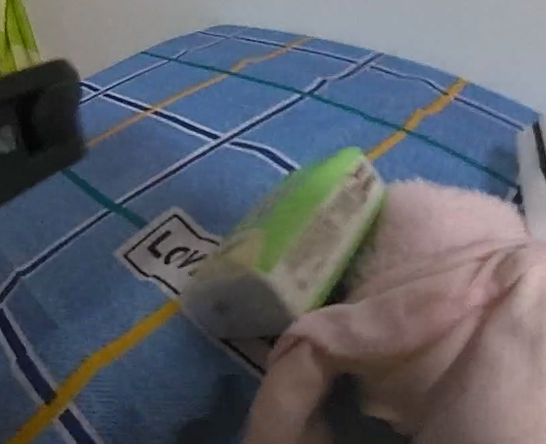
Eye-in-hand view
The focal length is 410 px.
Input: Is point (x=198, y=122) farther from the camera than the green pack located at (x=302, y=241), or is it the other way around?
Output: point (x=198, y=122)
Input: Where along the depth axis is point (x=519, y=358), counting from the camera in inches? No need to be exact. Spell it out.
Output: three inches
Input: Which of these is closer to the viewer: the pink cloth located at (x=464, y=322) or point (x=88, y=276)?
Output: the pink cloth located at (x=464, y=322)
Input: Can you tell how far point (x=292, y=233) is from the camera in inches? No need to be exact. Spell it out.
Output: four inches
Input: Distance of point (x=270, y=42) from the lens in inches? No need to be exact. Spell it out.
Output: fourteen inches
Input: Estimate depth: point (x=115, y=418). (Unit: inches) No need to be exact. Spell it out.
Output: four inches
